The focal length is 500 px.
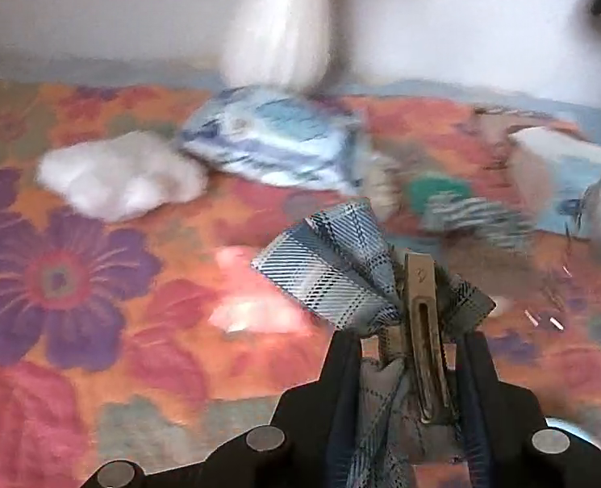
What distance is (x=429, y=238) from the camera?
28.8 centimetres

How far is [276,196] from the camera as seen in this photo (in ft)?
1.077

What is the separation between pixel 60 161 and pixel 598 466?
27.0cm

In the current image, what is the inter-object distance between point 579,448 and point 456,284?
72mm

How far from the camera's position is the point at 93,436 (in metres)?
0.185

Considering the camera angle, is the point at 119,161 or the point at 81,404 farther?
the point at 119,161

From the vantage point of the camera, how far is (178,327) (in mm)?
237

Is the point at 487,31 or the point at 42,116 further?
the point at 487,31

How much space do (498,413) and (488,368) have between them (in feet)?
0.052

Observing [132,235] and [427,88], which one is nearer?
[132,235]

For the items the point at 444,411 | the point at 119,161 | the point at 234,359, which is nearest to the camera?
the point at 444,411

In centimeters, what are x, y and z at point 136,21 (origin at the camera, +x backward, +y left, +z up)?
(-42.8, 16.7, 20.8)

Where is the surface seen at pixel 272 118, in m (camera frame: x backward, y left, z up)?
(-0.321, 0.020, 0.082)

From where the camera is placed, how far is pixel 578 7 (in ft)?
1.733

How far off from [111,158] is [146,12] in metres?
0.246

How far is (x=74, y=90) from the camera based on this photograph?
370mm

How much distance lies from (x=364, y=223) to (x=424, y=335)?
3.6 cm

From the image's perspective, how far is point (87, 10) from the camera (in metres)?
0.405

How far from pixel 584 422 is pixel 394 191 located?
0.183m

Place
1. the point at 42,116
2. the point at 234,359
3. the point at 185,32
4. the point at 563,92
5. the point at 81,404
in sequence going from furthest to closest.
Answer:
1. the point at 563,92
2. the point at 185,32
3. the point at 42,116
4. the point at 234,359
5. the point at 81,404

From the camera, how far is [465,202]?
29.5 cm

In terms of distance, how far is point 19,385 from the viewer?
7.54 inches

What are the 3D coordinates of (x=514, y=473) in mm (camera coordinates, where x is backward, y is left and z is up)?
(-69, -33, -38)
